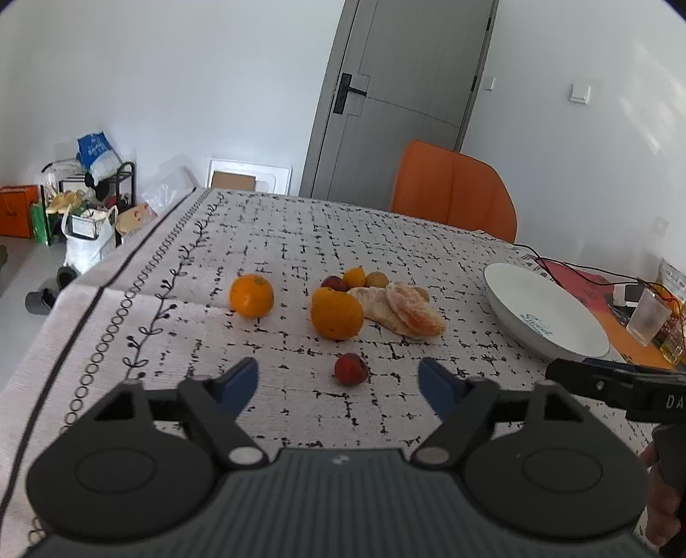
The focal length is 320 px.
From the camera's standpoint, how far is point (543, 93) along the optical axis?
103.3cm

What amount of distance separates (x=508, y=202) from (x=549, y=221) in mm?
333

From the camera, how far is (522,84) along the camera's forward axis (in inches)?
45.76

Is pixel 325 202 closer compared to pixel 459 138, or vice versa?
pixel 325 202

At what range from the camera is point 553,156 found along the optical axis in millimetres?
1025

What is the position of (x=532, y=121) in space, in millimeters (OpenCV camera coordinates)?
(887, -763, 1130)

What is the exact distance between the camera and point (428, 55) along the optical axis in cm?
140.9

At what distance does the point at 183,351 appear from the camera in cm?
20.8

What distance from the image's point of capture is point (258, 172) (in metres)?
1.645

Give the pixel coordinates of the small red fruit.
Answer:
(350,369)

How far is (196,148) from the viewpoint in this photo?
1519 mm

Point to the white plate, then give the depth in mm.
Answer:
(544, 316), 390 mm

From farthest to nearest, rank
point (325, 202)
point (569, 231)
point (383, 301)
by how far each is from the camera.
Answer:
point (569, 231) > point (325, 202) > point (383, 301)

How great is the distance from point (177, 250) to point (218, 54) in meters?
1.568

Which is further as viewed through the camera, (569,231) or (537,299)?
(569,231)

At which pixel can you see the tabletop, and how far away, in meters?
[279,241], 0.398 meters

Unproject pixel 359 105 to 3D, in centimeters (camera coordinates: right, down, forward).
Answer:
(10.2, -98.3, 153.8)

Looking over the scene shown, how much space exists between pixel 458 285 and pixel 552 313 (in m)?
0.161

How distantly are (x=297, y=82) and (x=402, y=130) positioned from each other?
0.648m

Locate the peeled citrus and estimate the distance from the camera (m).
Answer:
(403, 309), 0.283 m

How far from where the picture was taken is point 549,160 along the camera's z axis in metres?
1.052
